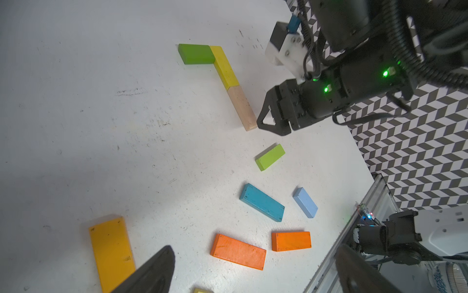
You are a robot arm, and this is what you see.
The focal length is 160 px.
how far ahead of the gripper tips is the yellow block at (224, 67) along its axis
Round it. roughly 13 in
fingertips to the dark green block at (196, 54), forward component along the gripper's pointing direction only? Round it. roughly 12 in
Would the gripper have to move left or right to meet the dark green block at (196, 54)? left
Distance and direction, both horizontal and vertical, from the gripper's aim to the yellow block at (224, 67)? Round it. left: 2 in; up: 3 in
